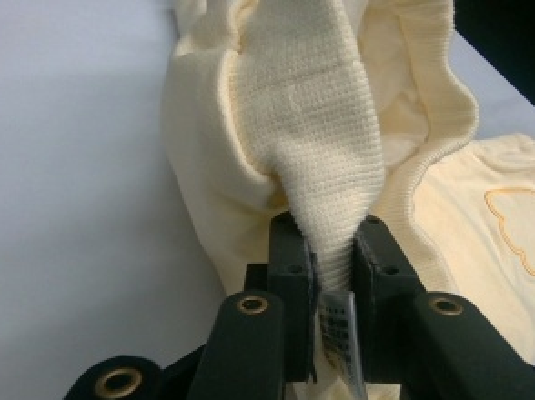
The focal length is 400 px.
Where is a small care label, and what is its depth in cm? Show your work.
Pixel: (339, 342)
Edges: (334, 290), (346, 383)
Apparent size = sqrt((346 - 334)^2 + (383 - 290)^2) = 94 px
True size ≈ 2.1 cm
Depth = focal length * true size / apparent size = 400 * 2.1 / 94 = 8.9 cm
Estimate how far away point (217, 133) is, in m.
0.10
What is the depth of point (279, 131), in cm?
9.8
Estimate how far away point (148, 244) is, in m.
0.16
